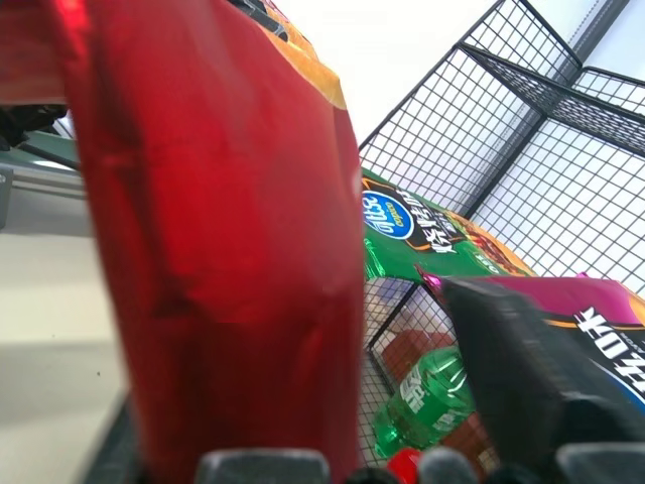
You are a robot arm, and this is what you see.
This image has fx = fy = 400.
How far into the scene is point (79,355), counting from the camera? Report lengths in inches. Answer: 12.4 in
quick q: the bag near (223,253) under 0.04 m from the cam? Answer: nope
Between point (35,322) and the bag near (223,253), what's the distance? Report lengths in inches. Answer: 13.7 in
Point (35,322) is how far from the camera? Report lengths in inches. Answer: 12.6 in
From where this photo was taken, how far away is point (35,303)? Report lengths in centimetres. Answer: 33.6 cm
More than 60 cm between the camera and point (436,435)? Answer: nope
